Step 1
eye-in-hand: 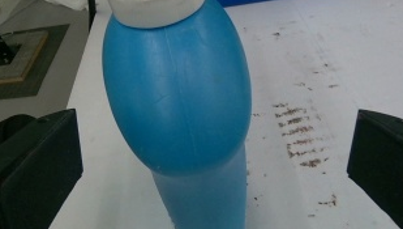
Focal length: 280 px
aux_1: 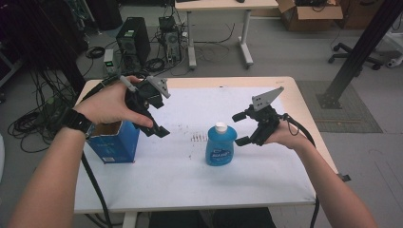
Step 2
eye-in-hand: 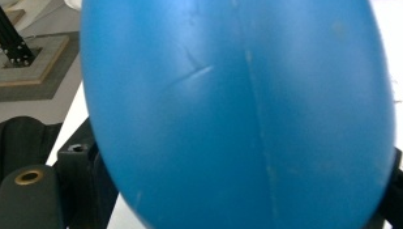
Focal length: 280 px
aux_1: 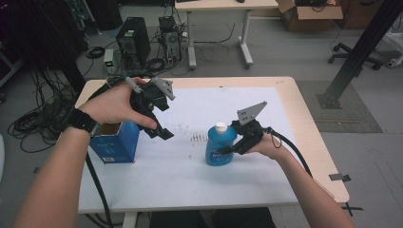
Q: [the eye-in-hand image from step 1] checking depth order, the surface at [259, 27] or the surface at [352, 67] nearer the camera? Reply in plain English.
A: Weighing the surface at [259, 27] against the surface at [352, 67] for camera distance, the nearer is the surface at [352, 67].
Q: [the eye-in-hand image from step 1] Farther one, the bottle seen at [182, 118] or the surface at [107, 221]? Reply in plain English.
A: Between the bottle seen at [182, 118] and the surface at [107, 221], the one lying at greater depth is the surface at [107, 221].
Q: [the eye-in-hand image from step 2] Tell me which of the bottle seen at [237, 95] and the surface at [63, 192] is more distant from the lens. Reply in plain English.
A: Of the two, the bottle seen at [237, 95] and the surface at [63, 192], the farther is the surface at [63, 192].
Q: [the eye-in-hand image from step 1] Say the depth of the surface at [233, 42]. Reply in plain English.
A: The surface at [233, 42] has a depth from the camera of 93 mm.
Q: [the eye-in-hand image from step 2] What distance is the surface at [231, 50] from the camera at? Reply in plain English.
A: Measured from the camera, the surface at [231, 50] is 48 mm away.
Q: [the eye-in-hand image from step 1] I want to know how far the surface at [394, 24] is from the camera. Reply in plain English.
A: The picture puts the surface at [394, 24] at a depth of 342 mm.
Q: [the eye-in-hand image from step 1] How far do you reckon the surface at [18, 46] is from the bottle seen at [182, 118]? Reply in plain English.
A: The Euclidean distance from the surface at [18, 46] to the bottle seen at [182, 118] measures 1820 mm.
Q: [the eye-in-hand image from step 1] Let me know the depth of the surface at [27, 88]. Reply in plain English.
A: The range from the camera to the surface at [27, 88] is 1338 mm.
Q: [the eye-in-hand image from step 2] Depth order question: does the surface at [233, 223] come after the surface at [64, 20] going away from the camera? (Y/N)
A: N
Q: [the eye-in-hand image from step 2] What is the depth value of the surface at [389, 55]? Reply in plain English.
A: Measured from the camera, the surface at [389, 55] is 272 mm away.
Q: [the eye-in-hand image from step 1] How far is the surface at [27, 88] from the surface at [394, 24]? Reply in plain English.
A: A straight line from the surface at [27, 88] to the surface at [394, 24] would be 1469 mm long.
